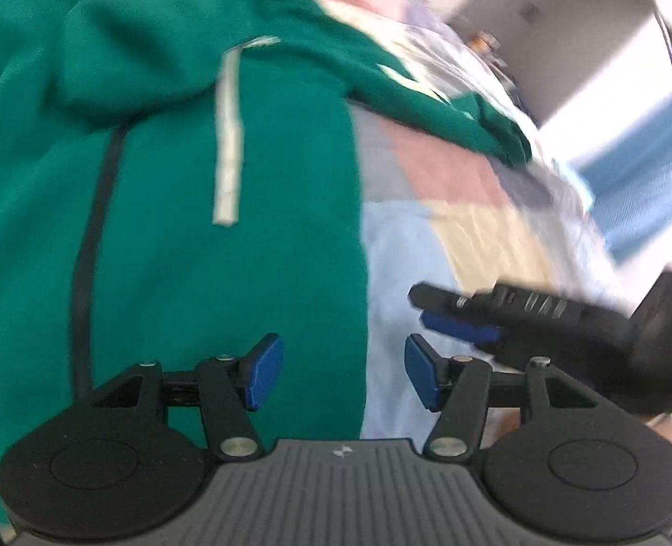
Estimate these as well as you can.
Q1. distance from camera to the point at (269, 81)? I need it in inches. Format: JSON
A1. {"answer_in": 12.4}

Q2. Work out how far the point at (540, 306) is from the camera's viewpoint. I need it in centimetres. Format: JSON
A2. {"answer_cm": 16.6}

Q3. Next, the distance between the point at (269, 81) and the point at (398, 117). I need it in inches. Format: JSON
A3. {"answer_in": 8.5}

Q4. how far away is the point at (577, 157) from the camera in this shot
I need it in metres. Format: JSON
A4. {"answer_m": 1.531}

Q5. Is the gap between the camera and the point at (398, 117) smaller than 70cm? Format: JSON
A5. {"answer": true}

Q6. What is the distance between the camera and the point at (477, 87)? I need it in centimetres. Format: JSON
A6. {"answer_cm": 75.0}

